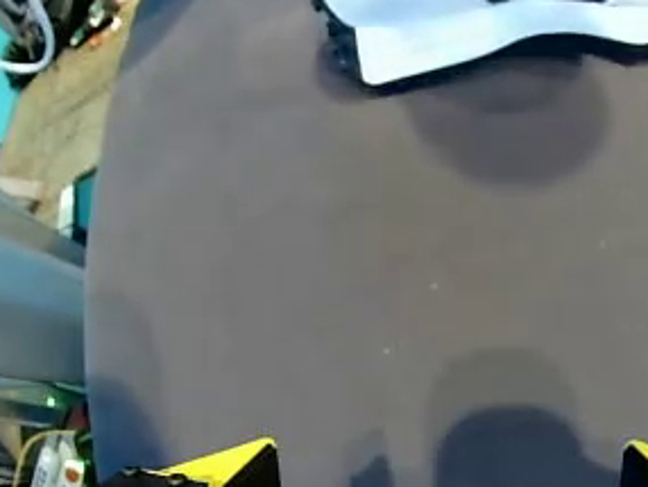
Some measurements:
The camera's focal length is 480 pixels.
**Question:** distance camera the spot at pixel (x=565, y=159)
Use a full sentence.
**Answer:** The z-distance from the camera to the spot at pixel (x=565, y=159) is 22 centimetres.

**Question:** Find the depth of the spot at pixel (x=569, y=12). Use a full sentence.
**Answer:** In this image, the depth of the spot at pixel (x=569, y=12) is roughly 20 centimetres.

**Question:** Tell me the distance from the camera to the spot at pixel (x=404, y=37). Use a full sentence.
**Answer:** The estimated depth of the spot at pixel (x=404, y=37) from the camera is 24 centimetres.

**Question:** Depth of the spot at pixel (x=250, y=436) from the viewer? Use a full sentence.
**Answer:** The spot at pixel (x=250, y=436) has a depth from the camera of 23 centimetres.

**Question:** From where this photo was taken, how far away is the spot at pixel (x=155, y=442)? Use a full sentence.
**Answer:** Measured from the camera, the spot at pixel (x=155, y=442) is 26 centimetres away.

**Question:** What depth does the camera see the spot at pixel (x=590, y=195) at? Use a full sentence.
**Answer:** Along the camera's viewing axis, the spot at pixel (x=590, y=195) is 21 centimetres out.

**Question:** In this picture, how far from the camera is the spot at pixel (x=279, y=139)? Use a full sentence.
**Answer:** The distance from the camera to the spot at pixel (x=279, y=139) comes out to 29 centimetres.

